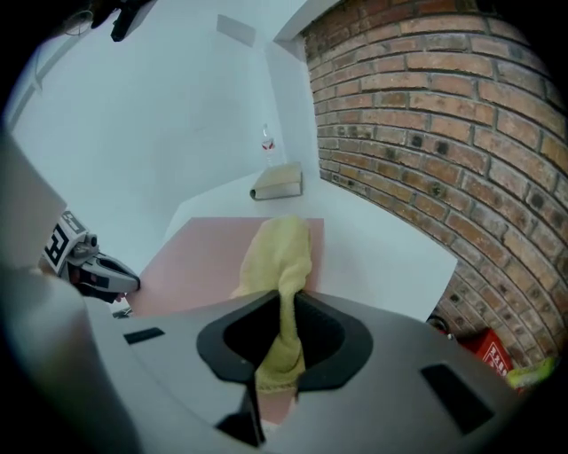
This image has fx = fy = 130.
real distance the surface at <270, 134> to the surface at <343, 223> - 22.4 in
measured distance the surface at <358, 284> to the surface at <196, 214> - 21.2 in
the surface at <270, 134> depth - 22.8 in
further back: the surface at <343, 223> or the surface at <295, 110> - the surface at <295, 110>
camera-to-surface at <358, 284> distance - 6.9 in
closer: the surface at <196, 214> or the surface at <173, 178> - the surface at <196, 214>
camera depth of the surface at <273, 256> - 4.8 in
distance between the surface at <273, 256> and the surface at <173, 178> - 32.6 in
